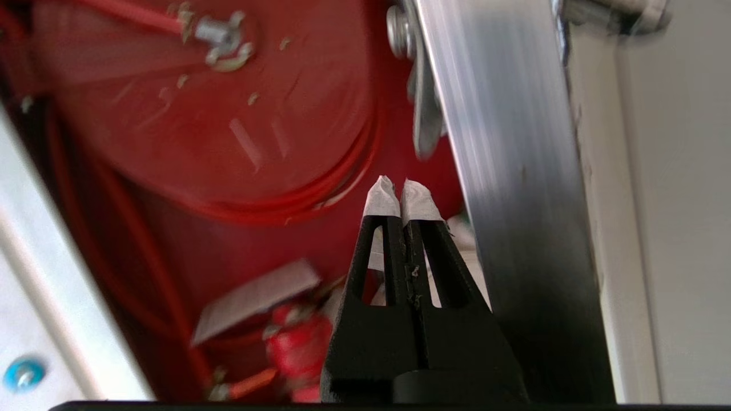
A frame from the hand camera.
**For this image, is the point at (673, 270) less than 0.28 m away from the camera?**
No

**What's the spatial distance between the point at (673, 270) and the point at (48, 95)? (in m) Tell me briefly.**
My estimate is 0.751 m.

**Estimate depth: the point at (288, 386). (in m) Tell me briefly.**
Close to 0.602 m.

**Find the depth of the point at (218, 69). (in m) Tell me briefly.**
Looks like 0.454 m.

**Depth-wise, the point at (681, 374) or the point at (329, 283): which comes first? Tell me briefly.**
The point at (681, 374) is closest.

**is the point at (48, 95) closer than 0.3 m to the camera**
No

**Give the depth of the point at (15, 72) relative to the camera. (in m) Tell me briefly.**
The point at (15, 72) sits about 0.406 m away.

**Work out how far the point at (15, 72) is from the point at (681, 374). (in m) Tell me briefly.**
The distance is about 0.862 m.

